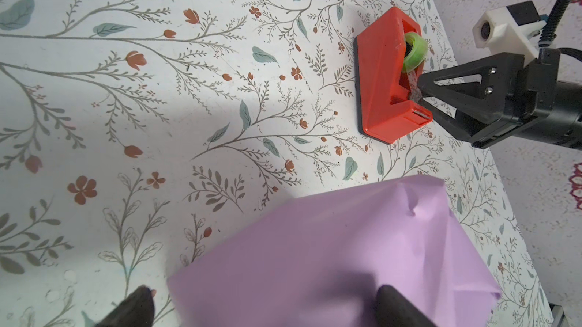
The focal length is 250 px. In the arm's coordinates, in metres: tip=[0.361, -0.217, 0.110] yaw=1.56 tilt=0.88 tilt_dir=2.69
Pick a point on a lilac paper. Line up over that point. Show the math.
Lilac paper: at (335, 265)
Spot straight below the gripper: (197, 272)
Gap right in the image ≈ 0.024 m
Gap up in the image ≈ 0.012 m
Image right, in the arm's axes = (cos(yaw), sin(yaw)) = (cos(1.56), sin(1.56)) = (0.011, 1.000)
Image up, in the arm's axes = (-sin(yaw), cos(yaw)) = (-1.000, 0.011)
Move = gap right × image right + gap up × image up = 0.024 × (0.011, 1.000) + 0.012 × (-1.000, 0.011) = (-0.012, 0.024) m
Target = tip + move = (0.361, -0.217) + (-0.012, 0.024) = (0.349, -0.193) m
Distance to move = √((-0.012)² + 0.024²) = 0.027 m
Lined up already (within 0.02 m)? 0.027 ≥ 0.02, so no
